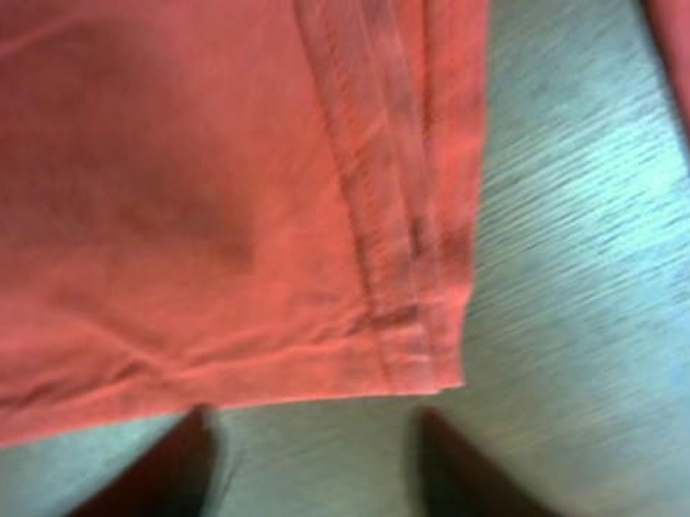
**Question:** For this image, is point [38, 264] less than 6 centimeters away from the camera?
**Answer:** no

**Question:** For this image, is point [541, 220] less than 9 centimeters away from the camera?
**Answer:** no

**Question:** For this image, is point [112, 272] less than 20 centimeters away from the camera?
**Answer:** yes

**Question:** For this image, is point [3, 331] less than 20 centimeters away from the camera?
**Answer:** yes

